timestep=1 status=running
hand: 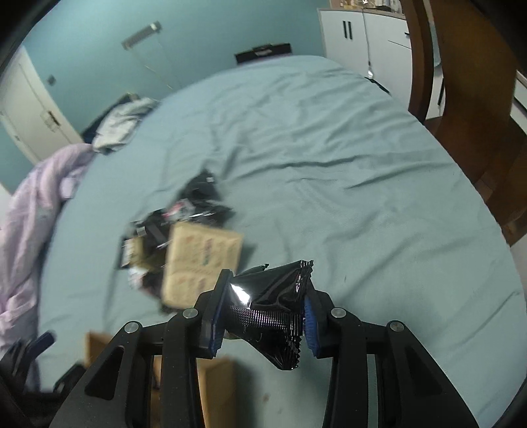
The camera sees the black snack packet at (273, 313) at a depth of 3.6 inches.
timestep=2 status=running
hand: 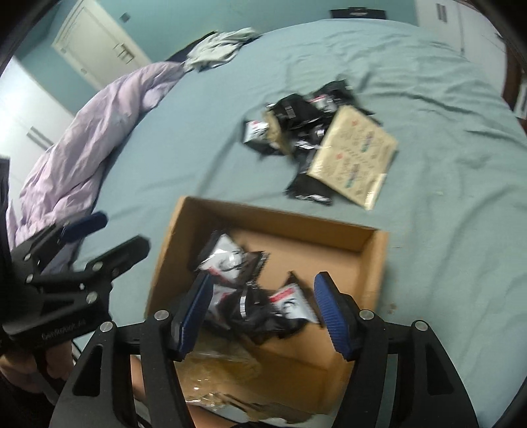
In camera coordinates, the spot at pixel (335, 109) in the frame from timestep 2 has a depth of 8.6 inches.
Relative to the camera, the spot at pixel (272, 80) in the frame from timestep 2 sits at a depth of 13.7 inches.
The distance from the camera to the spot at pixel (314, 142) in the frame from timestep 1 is 12.2 inches.
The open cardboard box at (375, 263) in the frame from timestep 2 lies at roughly 4.2 inches from the camera.
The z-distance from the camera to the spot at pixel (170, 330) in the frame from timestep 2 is 2.6 inches.
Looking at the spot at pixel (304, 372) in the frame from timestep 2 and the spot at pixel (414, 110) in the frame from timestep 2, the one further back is the spot at pixel (414, 110) in the frame from timestep 2.
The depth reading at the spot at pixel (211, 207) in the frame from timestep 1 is 10.4 inches.
